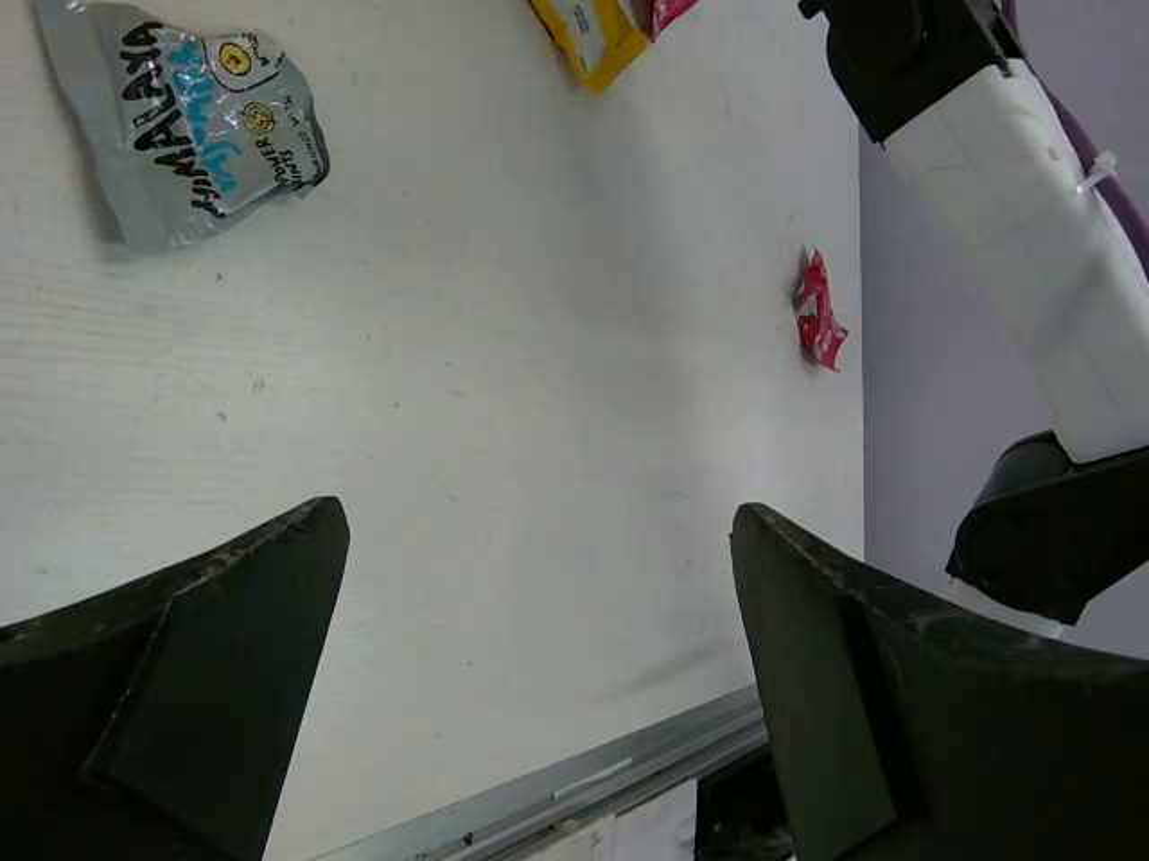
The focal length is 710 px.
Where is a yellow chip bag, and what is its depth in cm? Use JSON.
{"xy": [596, 34], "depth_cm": 41.2}
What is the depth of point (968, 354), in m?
0.73
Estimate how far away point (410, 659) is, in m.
0.34
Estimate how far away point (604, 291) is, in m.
0.45
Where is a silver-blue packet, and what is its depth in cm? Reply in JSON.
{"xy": [201, 130], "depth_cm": 26.1}
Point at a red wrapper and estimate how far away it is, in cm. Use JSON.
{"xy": [823, 336], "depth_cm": 65.8}
